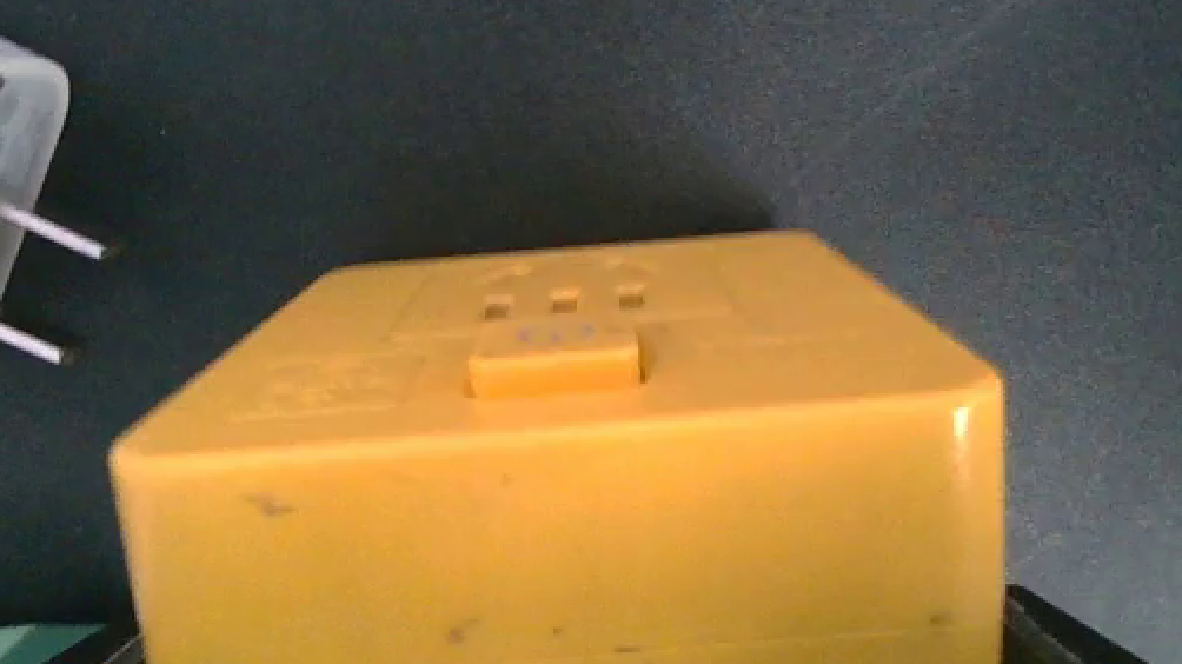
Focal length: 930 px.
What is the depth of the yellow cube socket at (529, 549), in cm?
6.1
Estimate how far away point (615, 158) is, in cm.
11.1
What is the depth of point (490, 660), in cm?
6.2
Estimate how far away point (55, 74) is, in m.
0.101
